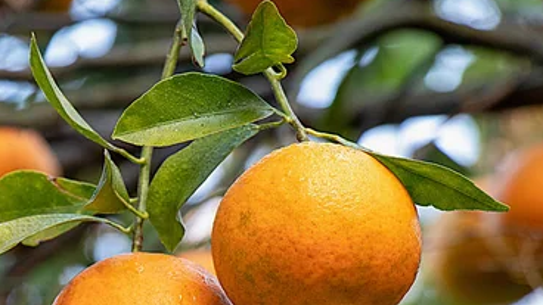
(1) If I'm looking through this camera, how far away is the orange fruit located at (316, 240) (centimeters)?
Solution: About 54.2 centimeters
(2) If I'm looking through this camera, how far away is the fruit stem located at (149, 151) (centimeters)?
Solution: About 59.3 centimeters
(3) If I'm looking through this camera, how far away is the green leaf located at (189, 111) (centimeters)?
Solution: About 57.0 centimeters
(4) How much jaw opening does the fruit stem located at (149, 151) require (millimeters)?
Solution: About 3 millimeters
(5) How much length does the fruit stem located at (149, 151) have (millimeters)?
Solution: About 78 millimeters
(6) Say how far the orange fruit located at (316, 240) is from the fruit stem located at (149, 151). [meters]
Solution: About 0.079 meters
